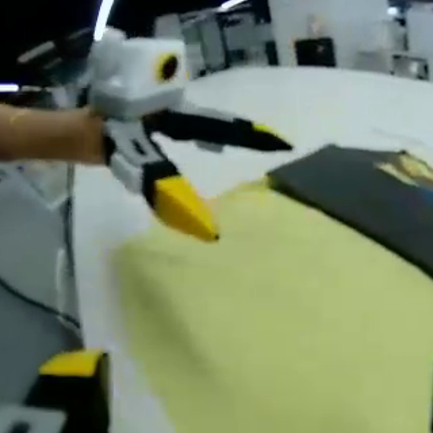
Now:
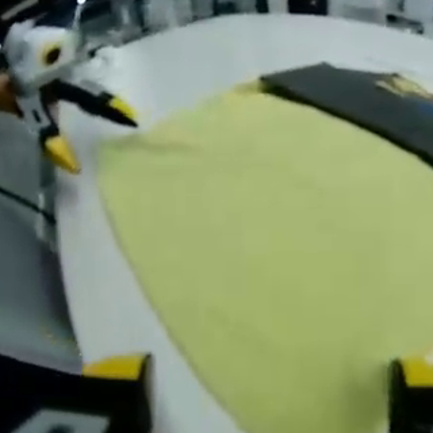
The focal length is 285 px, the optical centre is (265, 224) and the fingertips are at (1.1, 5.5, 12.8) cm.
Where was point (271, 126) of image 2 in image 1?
[275, 236]
